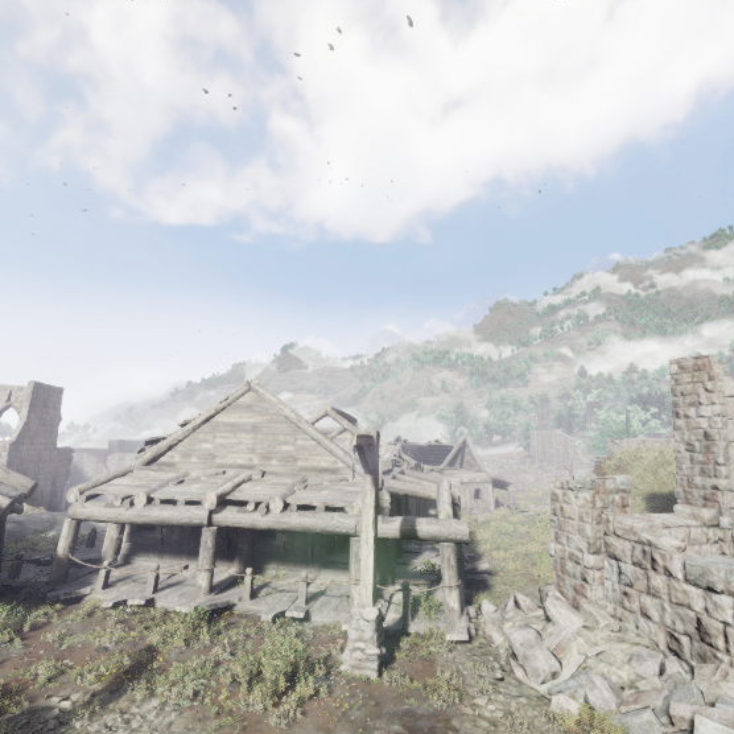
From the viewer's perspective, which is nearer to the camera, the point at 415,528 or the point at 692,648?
the point at 692,648

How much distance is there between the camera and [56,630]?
9.88 m

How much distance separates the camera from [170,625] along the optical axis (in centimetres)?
964

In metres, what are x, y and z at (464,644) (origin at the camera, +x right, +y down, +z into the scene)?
(2.25, 6.47, 9.33)

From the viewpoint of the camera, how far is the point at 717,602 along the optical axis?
6.93 metres

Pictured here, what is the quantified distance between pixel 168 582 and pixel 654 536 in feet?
41.7

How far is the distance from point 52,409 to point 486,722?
3433cm

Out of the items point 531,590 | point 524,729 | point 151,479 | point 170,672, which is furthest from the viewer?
point 151,479

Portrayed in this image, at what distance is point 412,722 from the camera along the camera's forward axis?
663cm

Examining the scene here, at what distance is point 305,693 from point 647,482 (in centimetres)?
1718

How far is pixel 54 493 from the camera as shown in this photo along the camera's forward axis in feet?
112

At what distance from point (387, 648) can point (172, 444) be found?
33.1ft

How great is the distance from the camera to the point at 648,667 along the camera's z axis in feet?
23.5

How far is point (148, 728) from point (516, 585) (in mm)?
10187

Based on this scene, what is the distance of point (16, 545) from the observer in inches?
674

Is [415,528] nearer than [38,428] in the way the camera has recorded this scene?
Yes

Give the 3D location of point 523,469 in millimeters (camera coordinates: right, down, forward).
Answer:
(25745, 17226, 67635)

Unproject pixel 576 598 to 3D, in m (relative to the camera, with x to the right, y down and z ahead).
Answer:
(4.86, 5.42, 9.34)

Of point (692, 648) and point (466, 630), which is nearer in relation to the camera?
point (692, 648)

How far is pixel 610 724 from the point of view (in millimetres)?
6280

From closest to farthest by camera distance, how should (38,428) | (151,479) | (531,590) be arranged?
(531,590), (151,479), (38,428)

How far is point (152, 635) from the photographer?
964 cm

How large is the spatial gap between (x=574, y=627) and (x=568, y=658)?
0.78m
